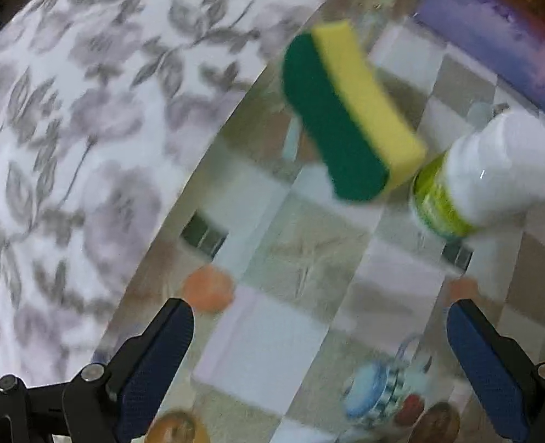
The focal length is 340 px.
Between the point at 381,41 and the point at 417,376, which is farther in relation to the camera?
the point at 381,41

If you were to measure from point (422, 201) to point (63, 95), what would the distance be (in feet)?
0.955

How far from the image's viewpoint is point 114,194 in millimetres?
215

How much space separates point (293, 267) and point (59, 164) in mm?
190

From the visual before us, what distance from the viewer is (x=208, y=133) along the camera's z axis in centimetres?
23.0

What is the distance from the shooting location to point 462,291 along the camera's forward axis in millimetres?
214

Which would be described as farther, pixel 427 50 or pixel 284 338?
pixel 427 50

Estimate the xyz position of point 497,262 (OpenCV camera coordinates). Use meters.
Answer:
(0.175, 0.034, 0.221)

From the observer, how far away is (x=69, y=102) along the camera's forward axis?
22.8cm

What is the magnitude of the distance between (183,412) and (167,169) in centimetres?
16.0

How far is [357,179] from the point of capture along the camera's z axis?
0.180m

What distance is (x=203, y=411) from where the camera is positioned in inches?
7.31

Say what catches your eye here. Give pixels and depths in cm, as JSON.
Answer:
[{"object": "grey floral cloth", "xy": [45, 162], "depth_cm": 21.6}, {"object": "white bottle", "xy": [489, 173], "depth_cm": 13.8}]

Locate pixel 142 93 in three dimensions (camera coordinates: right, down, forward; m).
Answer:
(-0.103, -0.096, 0.234)

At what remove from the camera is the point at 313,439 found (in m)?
0.187

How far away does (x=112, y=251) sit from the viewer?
0.206 m

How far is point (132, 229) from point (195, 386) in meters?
0.108

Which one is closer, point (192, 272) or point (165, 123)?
point (192, 272)
